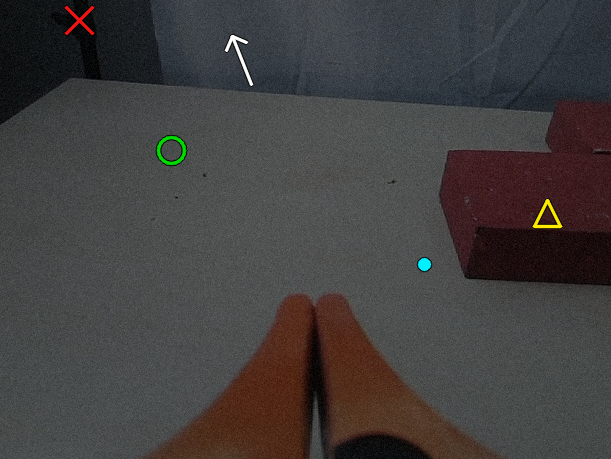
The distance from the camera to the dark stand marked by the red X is 0.699 m.
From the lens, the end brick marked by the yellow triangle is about 0.376 m away.
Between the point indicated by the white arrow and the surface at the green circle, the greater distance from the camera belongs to the point indicated by the white arrow.
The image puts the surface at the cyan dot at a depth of 0.404 m.
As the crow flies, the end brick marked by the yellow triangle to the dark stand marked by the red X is 0.651 m.
